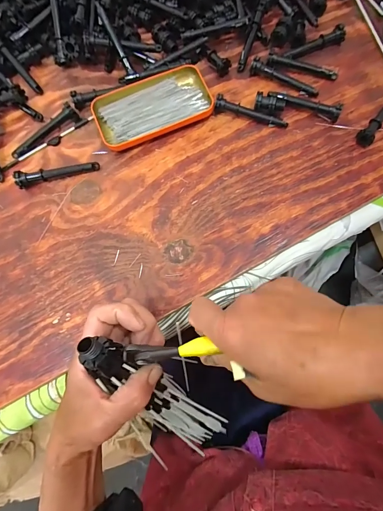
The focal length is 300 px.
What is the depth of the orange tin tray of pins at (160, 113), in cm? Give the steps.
Edges: (97, 128), (207, 85)
True size ≈ 14.9 cm
Apparent size = sqrt((207 - 97)^2 + (128 - 85)^2) = 118 px
Distance from the camera = focal length * true size / apparent size = 300 * 14.9 / 118 = 37.9 cm
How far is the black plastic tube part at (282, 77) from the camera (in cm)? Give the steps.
Edges: (251, 63), (315, 97)
True size ≈ 9.3 cm
Apparent size = sqrt((315 - 251)^2 + (97 - 63)^2) = 72 px
Distance from the camera = focal length * true size / apparent size = 300 * 9.3 / 72 = 38.8 cm
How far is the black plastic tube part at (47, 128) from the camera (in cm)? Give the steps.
Edges: (17, 158), (73, 107)
True size ≈ 9.5 cm
Apparent size = sqrt((73 - 17)^2 + (158 - 107)^2) = 76 px
Distance from the camera = focal length * true size / apparent size = 300 * 9.5 / 76 = 37.5 cm
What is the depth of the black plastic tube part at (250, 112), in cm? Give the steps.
Edges: (214, 103), (287, 122)
True size ≈ 9.3 cm
Apparent size = sqrt((287 - 214)^2 + (122 - 103)^2) = 75 px
Distance from the camera = focal length * true size / apparent size = 300 * 9.3 / 75 = 37.2 cm
